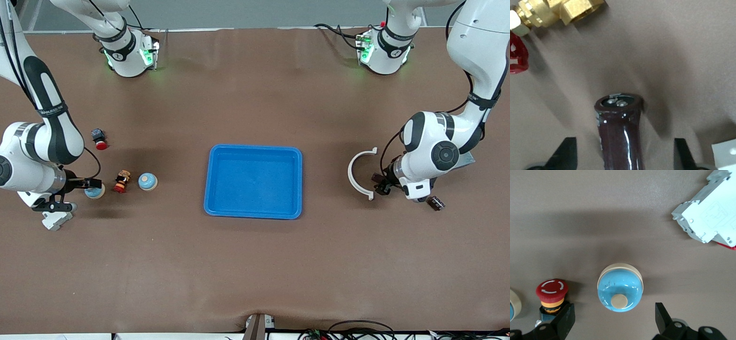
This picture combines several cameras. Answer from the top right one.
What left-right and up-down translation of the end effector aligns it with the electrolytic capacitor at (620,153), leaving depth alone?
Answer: Left by 0.1 cm / up by 1.3 cm.
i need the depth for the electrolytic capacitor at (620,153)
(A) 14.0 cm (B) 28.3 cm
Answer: (A) 14.0 cm
